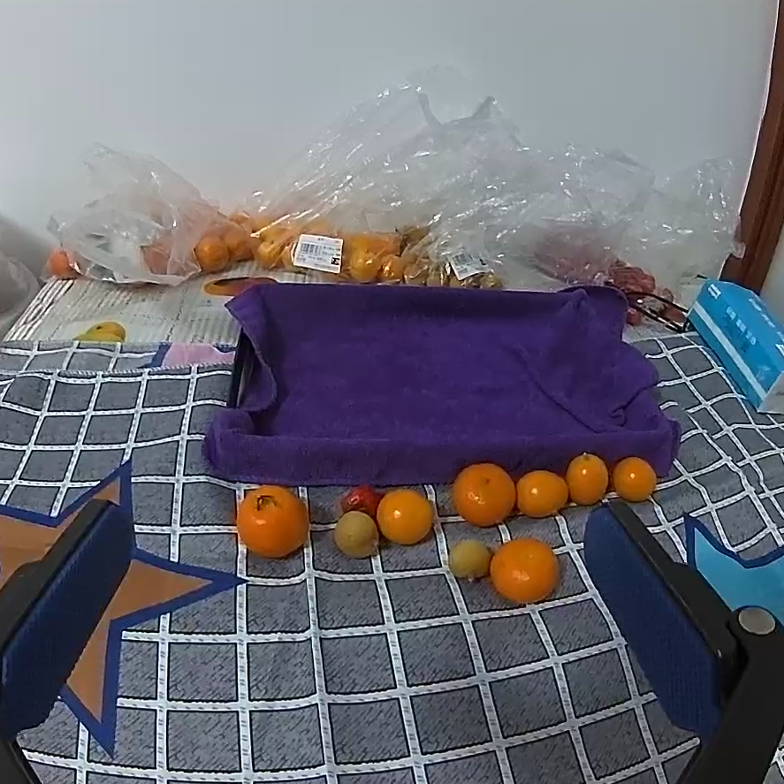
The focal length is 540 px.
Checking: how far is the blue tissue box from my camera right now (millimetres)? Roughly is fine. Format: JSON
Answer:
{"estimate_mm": 433}
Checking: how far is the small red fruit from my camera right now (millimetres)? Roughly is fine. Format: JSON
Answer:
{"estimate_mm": 325}
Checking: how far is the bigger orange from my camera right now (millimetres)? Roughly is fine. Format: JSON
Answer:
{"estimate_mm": 294}
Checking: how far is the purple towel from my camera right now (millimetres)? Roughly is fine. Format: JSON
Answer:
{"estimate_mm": 458}
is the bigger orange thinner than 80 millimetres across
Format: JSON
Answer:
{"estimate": true}
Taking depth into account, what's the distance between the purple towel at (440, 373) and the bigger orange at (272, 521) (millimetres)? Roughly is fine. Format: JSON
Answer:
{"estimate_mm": 216}
